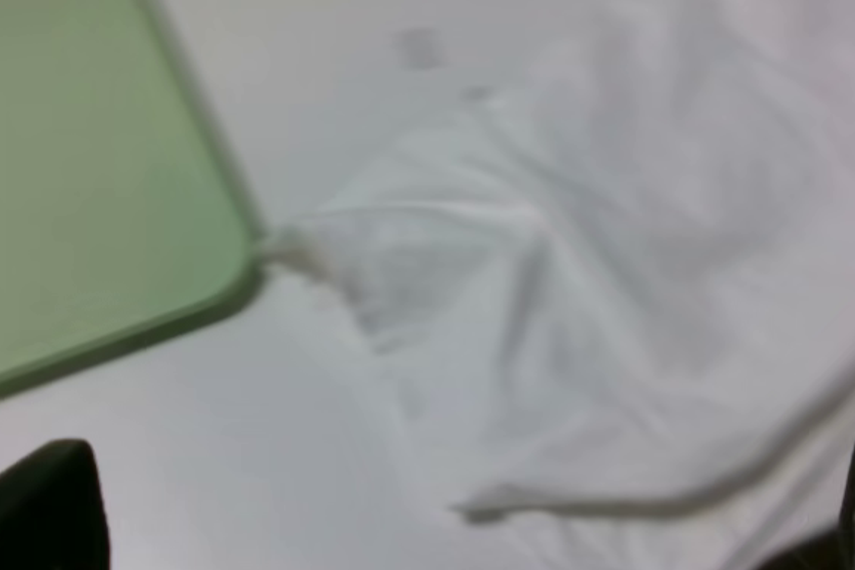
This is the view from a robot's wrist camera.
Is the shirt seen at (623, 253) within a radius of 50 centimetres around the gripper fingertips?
Yes.
